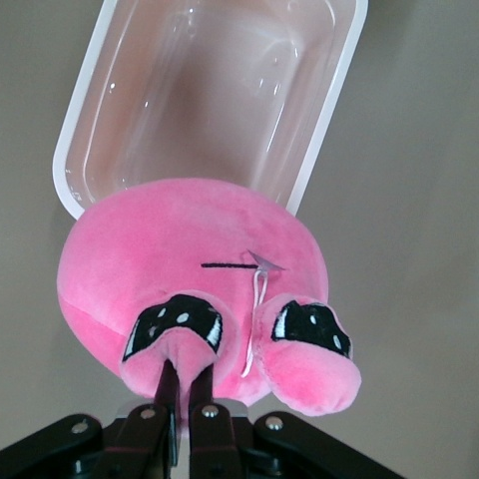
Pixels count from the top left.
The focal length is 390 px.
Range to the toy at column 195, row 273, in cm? 19.4
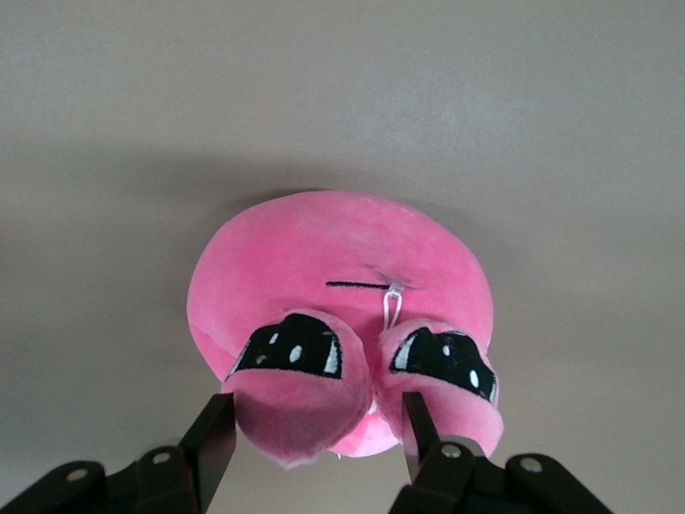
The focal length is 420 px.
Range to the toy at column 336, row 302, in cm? 18.7
